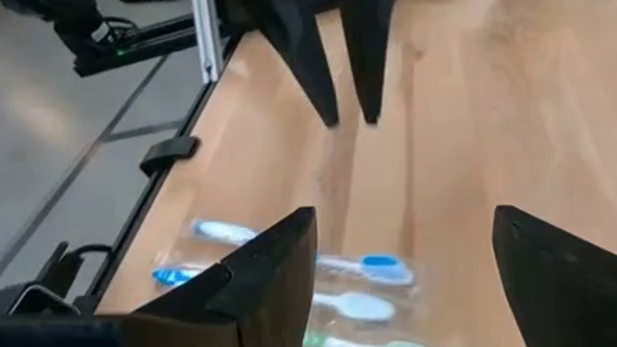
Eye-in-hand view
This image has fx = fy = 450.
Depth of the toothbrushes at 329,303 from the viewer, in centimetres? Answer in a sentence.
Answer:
The range from the camera to the toothbrushes at 329,303 is 26.7 centimetres.
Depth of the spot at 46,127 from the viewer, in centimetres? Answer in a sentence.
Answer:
The range from the camera to the spot at 46,127 is 276.1 centimetres.
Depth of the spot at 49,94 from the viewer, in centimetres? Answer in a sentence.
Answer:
The range from the camera to the spot at 49,94 is 312.4 centimetres.
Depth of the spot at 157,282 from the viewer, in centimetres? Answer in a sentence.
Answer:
The range from the camera to the spot at 157,282 is 33.7 centimetres.
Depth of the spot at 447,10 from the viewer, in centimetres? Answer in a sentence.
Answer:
The range from the camera to the spot at 447,10 is 44.9 centimetres.
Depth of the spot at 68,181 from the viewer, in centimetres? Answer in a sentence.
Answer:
The range from the camera to the spot at 68,181 is 221.5 centimetres.
